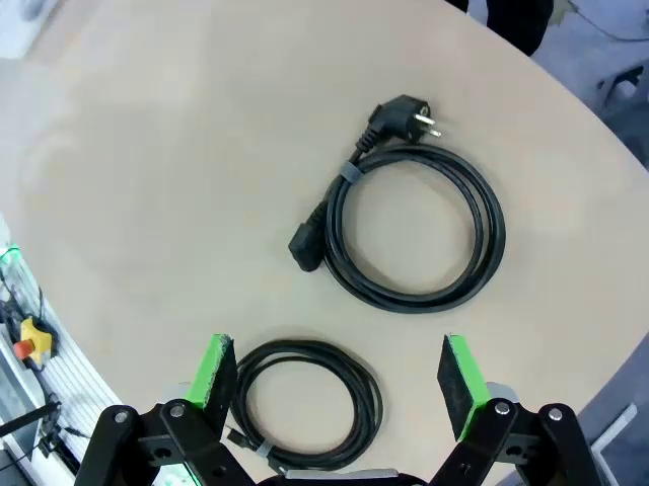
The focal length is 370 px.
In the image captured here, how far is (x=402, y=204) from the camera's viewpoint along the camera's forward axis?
0.305 meters

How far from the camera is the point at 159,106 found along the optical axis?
1.186 feet

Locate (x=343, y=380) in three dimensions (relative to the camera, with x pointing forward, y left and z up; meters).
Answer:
(0.325, -0.015, -0.119)

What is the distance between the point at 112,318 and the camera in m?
0.403

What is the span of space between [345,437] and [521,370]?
18.3 cm

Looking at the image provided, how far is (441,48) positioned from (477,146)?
0.096m

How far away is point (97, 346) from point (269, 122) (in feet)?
1.204

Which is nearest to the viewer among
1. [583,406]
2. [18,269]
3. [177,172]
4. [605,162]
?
[605,162]

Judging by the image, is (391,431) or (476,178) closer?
(476,178)

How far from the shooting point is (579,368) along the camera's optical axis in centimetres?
27.2

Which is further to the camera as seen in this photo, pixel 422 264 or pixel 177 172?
pixel 177 172

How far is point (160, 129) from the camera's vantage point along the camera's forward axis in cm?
36.2

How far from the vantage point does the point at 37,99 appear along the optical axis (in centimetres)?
43.0

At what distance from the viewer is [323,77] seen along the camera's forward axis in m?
0.312

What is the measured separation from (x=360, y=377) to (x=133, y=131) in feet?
1.199

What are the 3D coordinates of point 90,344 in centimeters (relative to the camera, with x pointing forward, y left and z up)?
(42.1, 32.4, -12.8)

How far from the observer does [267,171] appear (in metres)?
0.334

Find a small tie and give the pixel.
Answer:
(304,405)
